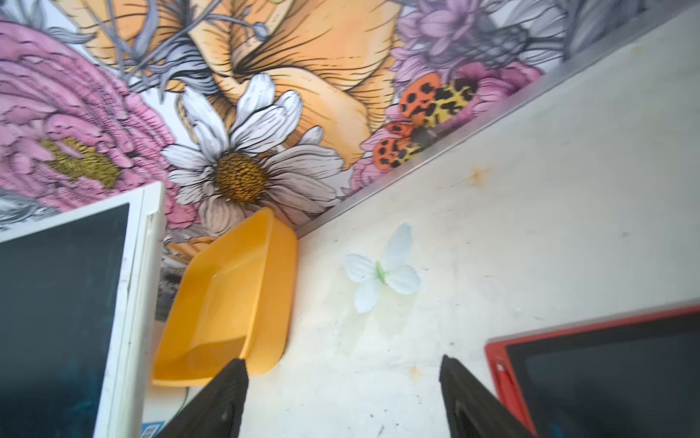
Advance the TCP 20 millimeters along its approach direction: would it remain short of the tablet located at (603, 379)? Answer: Yes
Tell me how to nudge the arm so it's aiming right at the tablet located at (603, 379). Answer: 164 millimeters to the right, then 60 millimeters down
